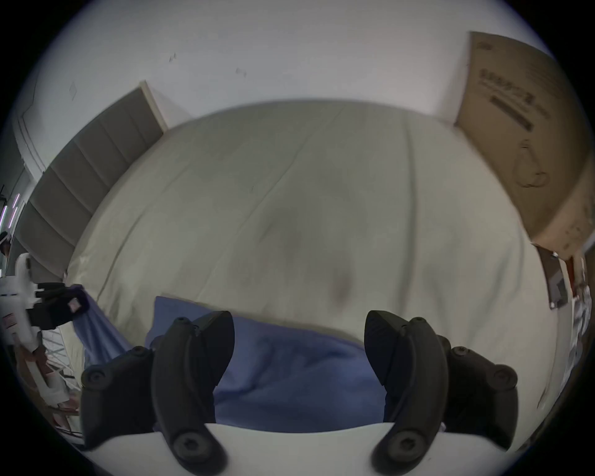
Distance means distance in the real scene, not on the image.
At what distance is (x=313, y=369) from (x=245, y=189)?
0.881 feet

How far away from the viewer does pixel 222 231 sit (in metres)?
0.234

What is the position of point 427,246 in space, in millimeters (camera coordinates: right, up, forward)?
(165, -10, 184)

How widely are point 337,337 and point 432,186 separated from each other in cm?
28.3

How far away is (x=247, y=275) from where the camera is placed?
19.5 cm

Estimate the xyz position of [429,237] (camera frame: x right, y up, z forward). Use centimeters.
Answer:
(17.4, 0.1, 19.1)

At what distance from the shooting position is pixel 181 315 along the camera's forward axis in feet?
0.571

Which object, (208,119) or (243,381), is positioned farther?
(208,119)

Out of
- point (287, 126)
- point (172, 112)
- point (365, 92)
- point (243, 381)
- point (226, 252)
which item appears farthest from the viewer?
point (172, 112)

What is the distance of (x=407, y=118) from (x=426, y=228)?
0.455 m

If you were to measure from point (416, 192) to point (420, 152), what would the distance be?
15.3 centimetres

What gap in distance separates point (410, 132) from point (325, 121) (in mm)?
231

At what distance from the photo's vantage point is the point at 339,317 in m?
0.159

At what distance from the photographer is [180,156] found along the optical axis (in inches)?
16.11

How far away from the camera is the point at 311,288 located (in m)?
0.179

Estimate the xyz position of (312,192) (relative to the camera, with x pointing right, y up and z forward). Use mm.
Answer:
(22, 68, 253)

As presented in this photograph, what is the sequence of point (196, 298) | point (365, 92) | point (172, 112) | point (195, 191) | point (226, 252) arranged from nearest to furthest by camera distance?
1. point (196, 298)
2. point (226, 252)
3. point (195, 191)
4. point (365, 92)
5. point (172, 112)

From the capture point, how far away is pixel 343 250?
0.198m

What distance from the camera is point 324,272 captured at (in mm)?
187

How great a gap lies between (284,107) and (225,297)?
612mm

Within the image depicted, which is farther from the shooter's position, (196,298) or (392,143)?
(392,143)

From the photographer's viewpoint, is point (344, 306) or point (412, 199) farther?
point (412, 199)

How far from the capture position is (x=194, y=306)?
180 mm
